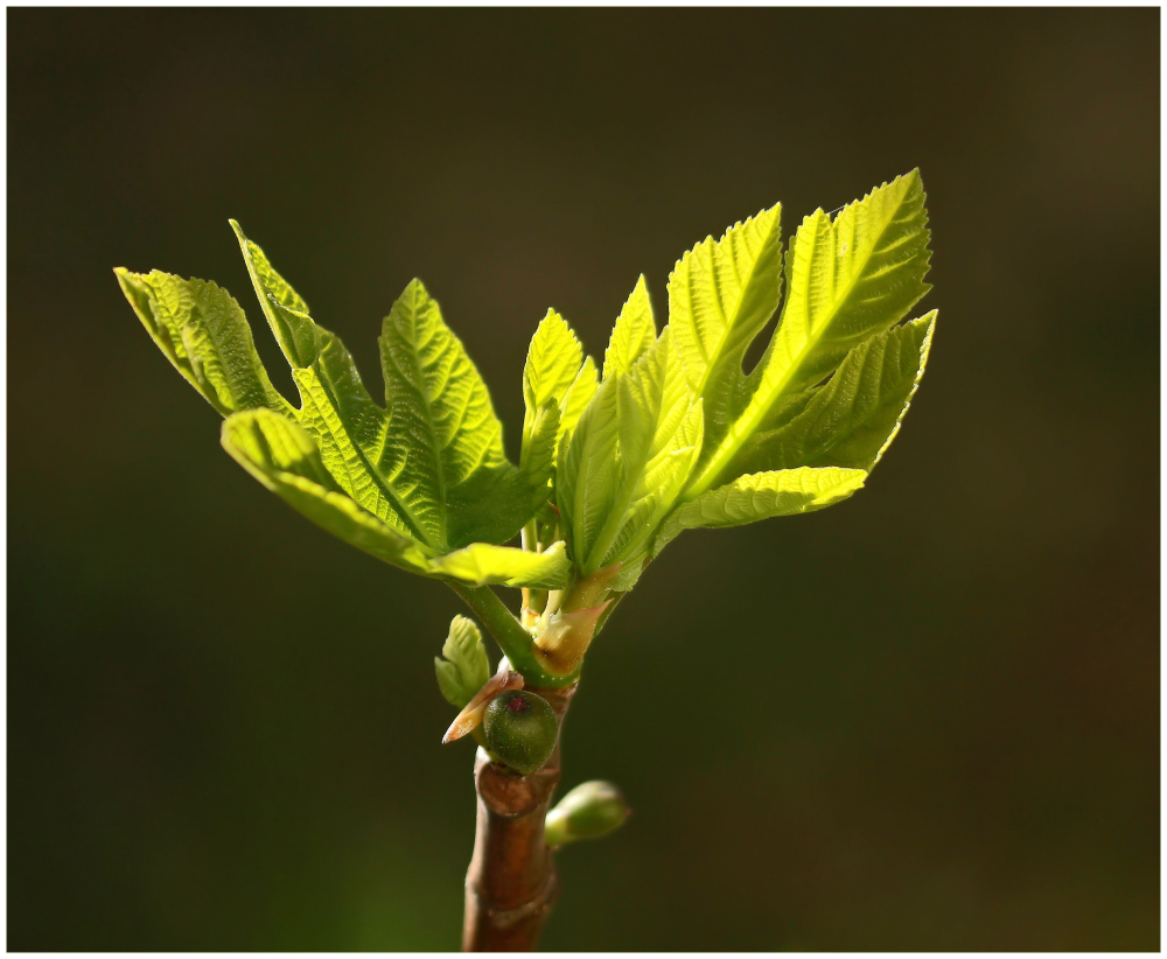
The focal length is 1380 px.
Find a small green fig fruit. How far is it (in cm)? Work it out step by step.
Pixel: (521, 729)
Edges: (505, 692), (537, 769)
Size in pixels = sqrt((537 - 505)^2 + (769 - 692)^2) = 83 px
Real size: about 1.0 cm
Distance from the camera = focal length * real size / size in pixels = 1380 * 1.0 / 83 = 16.6 cm
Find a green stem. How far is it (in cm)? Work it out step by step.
Pixel: (510, 636)
Edges: (455, 582), (557, 688)
Size in pixels = sqrt((557 - 455)^2 + (688 - 582)^2) = 147 px
Real size: about 1.9 cm
Distance from the camera = focal length * real size / size in pixels = 1380 * 1.9 / 147 = 17.8 cm
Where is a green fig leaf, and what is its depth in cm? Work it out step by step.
Pixel: (827, 310)
Edges: (687, 497), (921, 182)
Size in pixels = sqrt((921 - 687)^2 + (497 - 182)^2) = 392 px
Real size: about 5.2 cm
Distance from the camera = focal length * real size / size in pixels = 1380 * 5.2 / 392 = 18.3 cm
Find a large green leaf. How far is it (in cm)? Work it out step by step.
Pixel: (358, 525)
Edges: (223, 436), (557, 588)
Size in pixels = sqrt((557 - 223)^2 + (588 - 436)^2) = 367 px
Real size: about 4.1 cm
Distance from the camera = focal length * real size / size in pixels = 1380 * 4.1 / 367 = 15.4 cm
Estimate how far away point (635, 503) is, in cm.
18.1
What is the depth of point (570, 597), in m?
0.183
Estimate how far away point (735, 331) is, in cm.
18.6
